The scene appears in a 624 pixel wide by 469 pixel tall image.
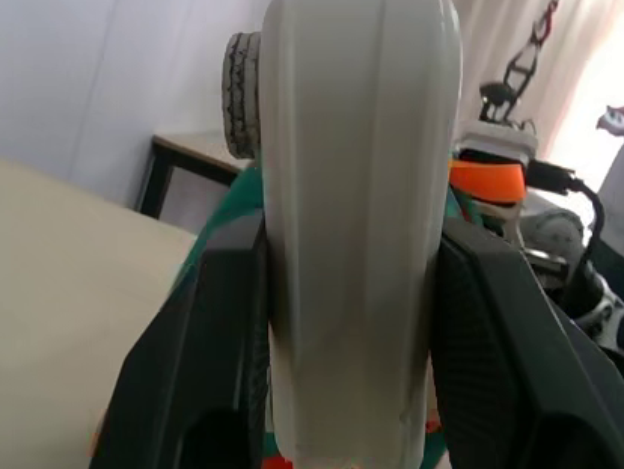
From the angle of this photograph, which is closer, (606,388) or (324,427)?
(606,388)

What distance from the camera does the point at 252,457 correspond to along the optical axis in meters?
0.07

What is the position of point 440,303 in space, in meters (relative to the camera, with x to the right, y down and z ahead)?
(0.018, 0.010, 0.086)

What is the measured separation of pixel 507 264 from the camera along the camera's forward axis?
7.7 centimetres

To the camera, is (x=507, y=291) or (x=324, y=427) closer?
(x=507, y=291)

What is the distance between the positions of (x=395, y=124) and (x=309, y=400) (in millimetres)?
47

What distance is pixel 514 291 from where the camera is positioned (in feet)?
0.24

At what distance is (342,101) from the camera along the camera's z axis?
0.08 metres

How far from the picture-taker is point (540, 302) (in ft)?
0.23

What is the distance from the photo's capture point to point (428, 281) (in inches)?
3.35

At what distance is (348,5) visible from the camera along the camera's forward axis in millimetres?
78

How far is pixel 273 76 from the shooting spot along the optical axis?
79 millimetres

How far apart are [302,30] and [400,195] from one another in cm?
2.6

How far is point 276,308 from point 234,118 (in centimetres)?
3.1

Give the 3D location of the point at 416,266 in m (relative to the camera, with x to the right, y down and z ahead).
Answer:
(0.015, 0.004, 0.084)

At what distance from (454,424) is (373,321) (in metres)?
0.02

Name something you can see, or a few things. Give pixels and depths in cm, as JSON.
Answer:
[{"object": "white box", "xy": [354, 208], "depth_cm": 8.1}]
